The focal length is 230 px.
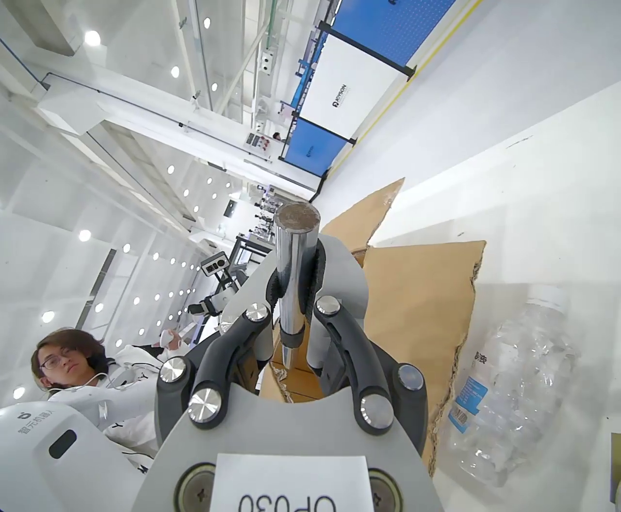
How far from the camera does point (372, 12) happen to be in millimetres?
2063

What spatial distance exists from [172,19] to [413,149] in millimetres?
4809

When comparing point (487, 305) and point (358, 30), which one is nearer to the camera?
point (487, 305)

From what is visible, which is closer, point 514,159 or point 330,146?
point 514,159

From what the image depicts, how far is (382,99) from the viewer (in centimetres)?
306.5

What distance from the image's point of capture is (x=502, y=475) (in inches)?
6.60

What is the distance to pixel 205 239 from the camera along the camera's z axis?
6.242m

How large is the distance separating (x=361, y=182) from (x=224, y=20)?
4705 millimetres

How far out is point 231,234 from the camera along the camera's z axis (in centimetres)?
601.7

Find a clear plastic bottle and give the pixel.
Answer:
(509,387)

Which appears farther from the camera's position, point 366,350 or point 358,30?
point 358,30

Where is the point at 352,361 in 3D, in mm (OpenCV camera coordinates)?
(18, 35, 70)

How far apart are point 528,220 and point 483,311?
121 millimetres

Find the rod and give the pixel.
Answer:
[293,262]

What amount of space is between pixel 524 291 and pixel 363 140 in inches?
140.30

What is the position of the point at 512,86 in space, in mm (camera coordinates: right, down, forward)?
(1138, -845, 1066)

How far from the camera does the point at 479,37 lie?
144.1 cm

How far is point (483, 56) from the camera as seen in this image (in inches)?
53.08

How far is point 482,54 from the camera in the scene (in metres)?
1.357
